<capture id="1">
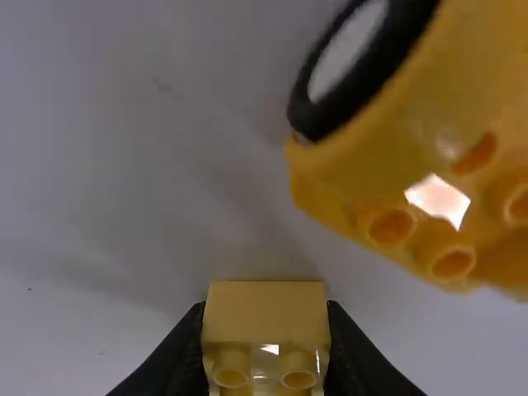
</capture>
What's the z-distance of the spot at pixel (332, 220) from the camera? The spot at pixel (332, 220) sits about 5.2 cm away.
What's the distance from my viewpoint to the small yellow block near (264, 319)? 8.0 cm, roughly.
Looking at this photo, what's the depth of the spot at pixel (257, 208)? Around 7.6 cm.
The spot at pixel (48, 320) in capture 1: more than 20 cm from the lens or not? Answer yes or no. no
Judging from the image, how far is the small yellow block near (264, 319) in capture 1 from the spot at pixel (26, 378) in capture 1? 9.4 cm or so.
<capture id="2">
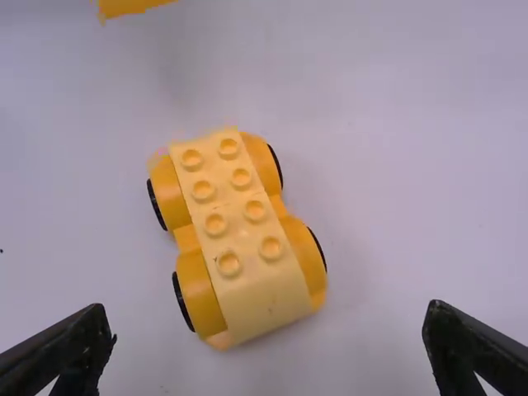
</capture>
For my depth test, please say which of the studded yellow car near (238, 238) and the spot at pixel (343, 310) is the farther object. The farther one is the spot at pixel (343, 310).
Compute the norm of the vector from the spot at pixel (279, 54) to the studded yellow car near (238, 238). That's roughly 15.9 cm.
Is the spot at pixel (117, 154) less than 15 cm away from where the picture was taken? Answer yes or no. no
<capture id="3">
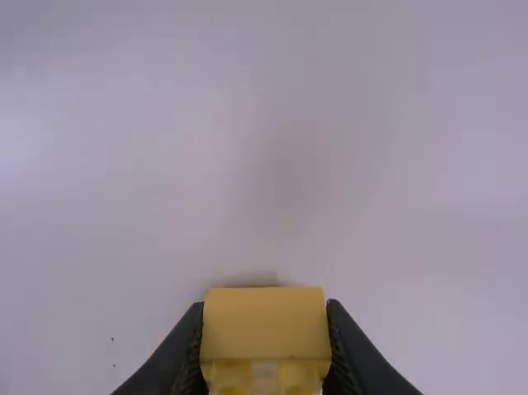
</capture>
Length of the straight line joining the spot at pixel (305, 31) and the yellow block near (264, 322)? The distance is about 16.8 cm.
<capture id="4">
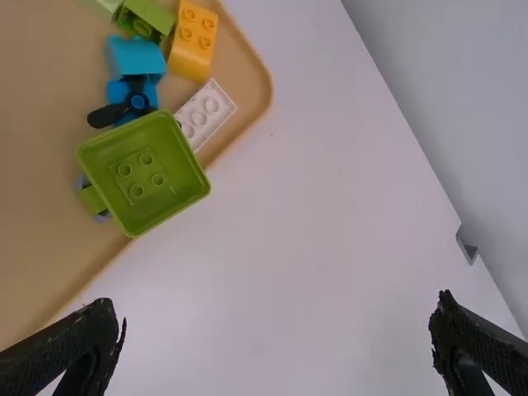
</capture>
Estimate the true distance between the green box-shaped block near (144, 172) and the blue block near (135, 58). Approximately 7.8 cm.
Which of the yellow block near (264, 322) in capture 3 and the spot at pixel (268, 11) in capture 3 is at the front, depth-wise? The yellow block near (264, 322) in capture 3 sits closer.
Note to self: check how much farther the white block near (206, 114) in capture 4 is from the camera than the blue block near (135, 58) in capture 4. Roughly 4.5 cm farther from the camera.
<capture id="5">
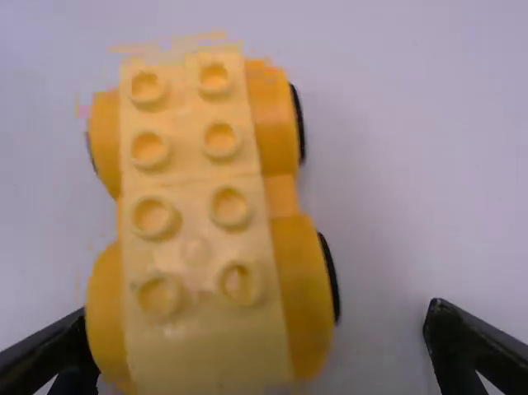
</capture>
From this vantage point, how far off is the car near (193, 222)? 6.6 cm.
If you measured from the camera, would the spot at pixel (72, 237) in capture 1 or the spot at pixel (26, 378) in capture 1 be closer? the spot at pixel (72, 237) in capture 1
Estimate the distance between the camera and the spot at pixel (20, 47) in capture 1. About 5.5 cm from the camera.
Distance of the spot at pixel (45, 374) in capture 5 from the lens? The depth is 7.0 cm.
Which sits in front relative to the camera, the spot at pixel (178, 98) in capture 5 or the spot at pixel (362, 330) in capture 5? The spot at pixel (178, 98) in capture 5, it seems.
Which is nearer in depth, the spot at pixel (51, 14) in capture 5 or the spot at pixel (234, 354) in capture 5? The spot at pixel (234, 354) in capture 5 is in front.
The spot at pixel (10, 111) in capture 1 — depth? I'd estimate 6.0 cm.
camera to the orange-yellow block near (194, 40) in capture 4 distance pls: 25.2 cm or so.
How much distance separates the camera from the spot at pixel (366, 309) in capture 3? 21.5 cm, roughly.
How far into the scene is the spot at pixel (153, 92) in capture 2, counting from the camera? 20.8 cm, roughly.
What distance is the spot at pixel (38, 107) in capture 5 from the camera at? Close to 12.0 cm.
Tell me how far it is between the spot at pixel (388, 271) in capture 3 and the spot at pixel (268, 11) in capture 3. I get 17.6 cm.
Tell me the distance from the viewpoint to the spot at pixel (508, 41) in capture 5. About 12.4 cm from the camera.
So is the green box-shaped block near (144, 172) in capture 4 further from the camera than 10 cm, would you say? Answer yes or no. yes
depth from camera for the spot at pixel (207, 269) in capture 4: Around 27.4 cm.
